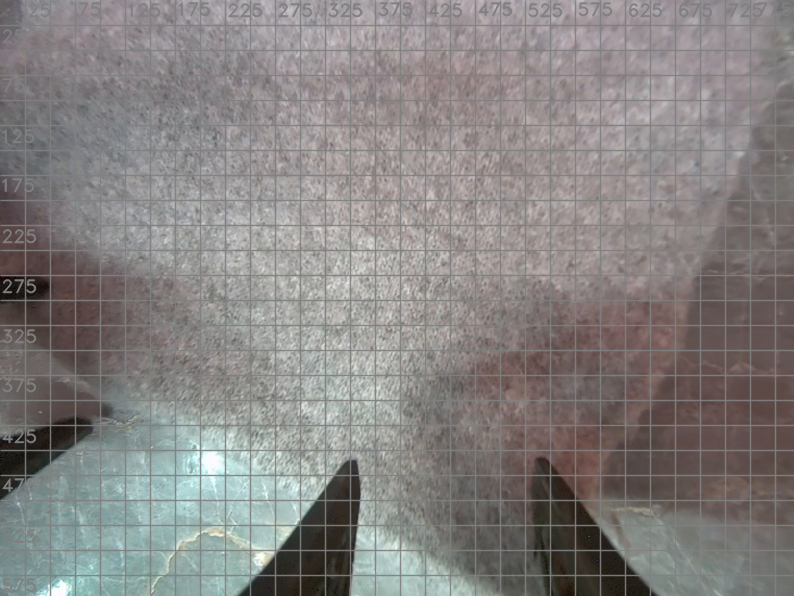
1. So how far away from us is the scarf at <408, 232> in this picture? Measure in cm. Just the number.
11.7
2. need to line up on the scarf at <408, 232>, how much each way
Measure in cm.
left 1.2, up 5.4
